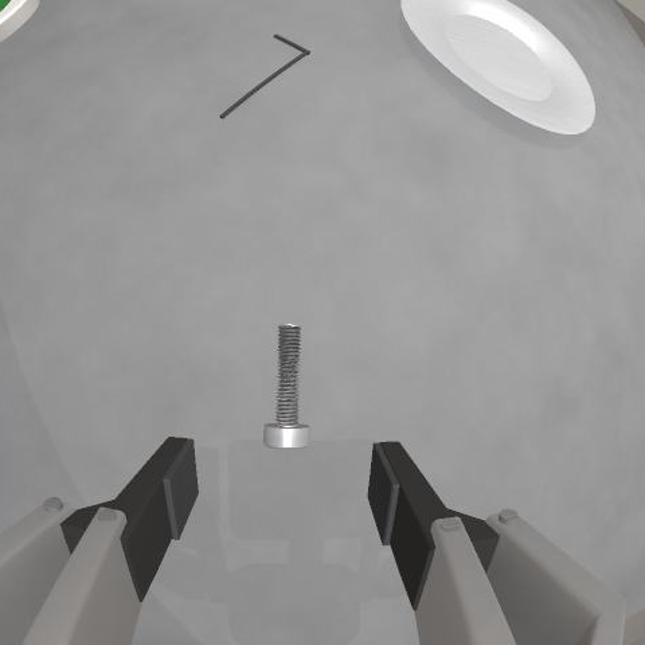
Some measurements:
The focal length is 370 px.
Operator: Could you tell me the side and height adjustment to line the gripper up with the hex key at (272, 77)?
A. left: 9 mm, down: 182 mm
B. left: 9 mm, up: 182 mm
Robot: B
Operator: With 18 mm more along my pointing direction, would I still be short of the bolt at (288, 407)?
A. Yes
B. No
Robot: A
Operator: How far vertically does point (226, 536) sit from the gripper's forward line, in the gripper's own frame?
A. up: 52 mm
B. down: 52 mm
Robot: B
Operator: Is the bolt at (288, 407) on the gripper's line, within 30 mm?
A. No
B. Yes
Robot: B
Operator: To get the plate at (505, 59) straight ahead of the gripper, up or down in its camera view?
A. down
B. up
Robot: B
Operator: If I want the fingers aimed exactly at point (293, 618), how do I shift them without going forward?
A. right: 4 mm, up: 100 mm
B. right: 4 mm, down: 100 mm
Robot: B
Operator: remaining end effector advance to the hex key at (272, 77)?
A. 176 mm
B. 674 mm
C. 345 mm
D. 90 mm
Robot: D
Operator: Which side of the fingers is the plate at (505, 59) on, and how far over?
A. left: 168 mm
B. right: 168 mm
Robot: B
